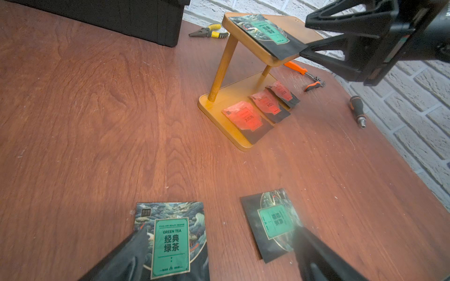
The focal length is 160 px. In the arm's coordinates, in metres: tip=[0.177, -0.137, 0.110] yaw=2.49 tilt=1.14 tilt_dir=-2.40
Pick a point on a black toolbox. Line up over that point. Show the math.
Black toolbox: pixel (149, 20)
Spot straight below the gripper: (188, 249)
Error right in the image ≈ -0.136 m
Error up in the image ≈ 0.380 m
Image right, in the arm's axes = (cos(yaw), sin(yaw)) = (cos(2.49), sin(2.49)) = (-0.795, 0.606)
Image up, in the arm's axes = (-sin(yaw), cos(yaw)) = (-0.606, -0.795)
Move = error right × image right + error up × image up = -0.136 × (-0.795, 0.606) + 0.380 × (-0.606, -0.795) = (-0.122, -0.385) m
Target = tip + move = (0.177, -0.137) + (-0.122, -0.385) = (0.055, -0.522) m
Distance to move = √((-0.122)² + (-0.385)²) = 0.404 m
Lined up already (within 0.02 m)? 0.404 ≥ 0.02, so no
